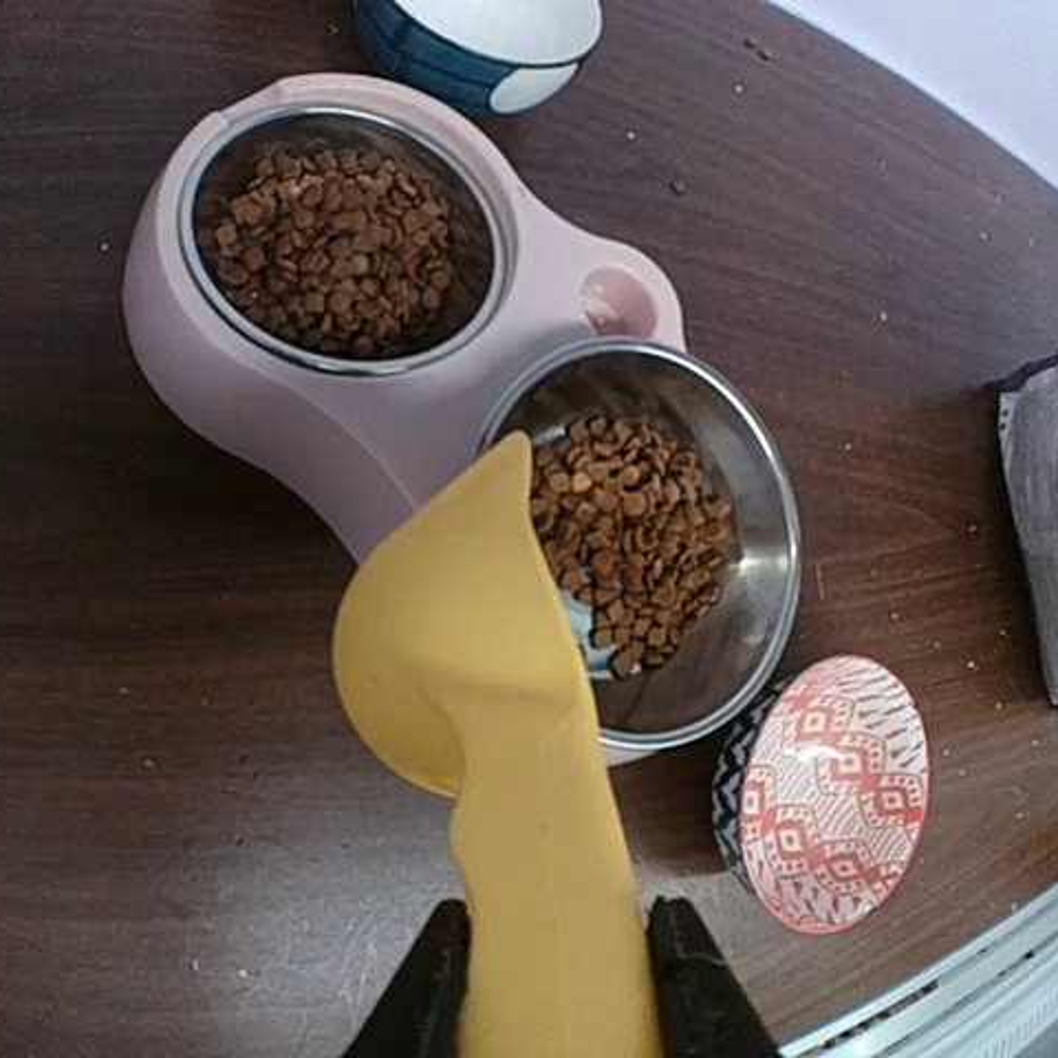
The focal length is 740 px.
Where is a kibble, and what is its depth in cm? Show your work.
Position in the image: (631, 519)
Edge pixels: (576, 419), (692, 632)
Apparent size = sqrt((692 - 576)^2 + (632 - 419)^2) = 243 px
Physical size ≈ 9.5 cm
Distance = focal length * physical size / apparent size = 740 * 9.5 / 243 = 28.9 cm
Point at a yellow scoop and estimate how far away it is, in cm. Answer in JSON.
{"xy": [459, 666], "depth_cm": 11.9}
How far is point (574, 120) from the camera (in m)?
0.346
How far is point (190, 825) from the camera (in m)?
0.222
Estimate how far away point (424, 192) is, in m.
0.267
